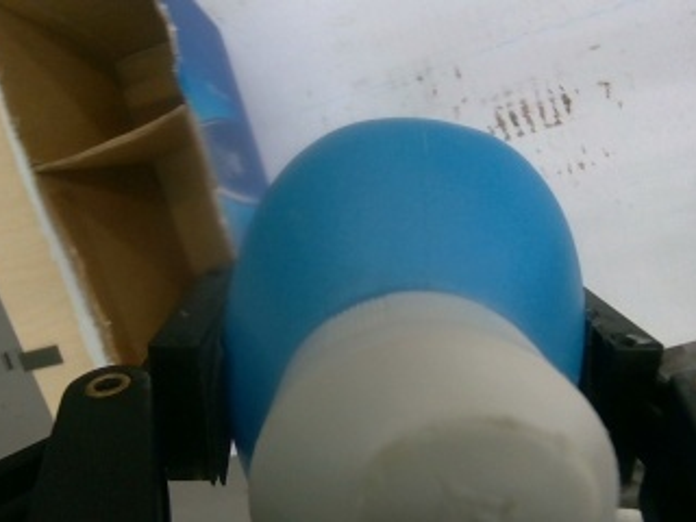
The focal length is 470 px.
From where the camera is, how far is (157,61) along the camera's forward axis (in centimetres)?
39.6

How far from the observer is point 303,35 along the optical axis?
39.5 centimetres

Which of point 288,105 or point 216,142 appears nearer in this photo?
point 216,142

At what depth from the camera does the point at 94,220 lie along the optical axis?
0.295m

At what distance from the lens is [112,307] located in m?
0.289

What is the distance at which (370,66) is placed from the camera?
1.307 feet

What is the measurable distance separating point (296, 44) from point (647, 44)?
28.9cm

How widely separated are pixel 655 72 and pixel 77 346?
58.0cm

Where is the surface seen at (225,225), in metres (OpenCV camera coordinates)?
(-0.069, -0.020, 0.259)

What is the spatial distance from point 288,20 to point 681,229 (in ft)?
1.264

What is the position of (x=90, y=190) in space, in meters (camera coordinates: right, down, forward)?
(-0.168, -0.046, 0.299)

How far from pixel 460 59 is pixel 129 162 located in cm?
27.8

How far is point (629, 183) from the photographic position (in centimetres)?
41.4

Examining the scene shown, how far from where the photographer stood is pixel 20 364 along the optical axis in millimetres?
479

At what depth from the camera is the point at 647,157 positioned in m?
0.410

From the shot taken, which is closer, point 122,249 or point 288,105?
point 122,249

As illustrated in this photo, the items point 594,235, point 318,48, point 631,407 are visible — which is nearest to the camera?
point 631,407

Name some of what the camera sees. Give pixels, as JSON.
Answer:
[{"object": "bottle", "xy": [403, 238]}, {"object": "white cap", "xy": [436, 425]}]
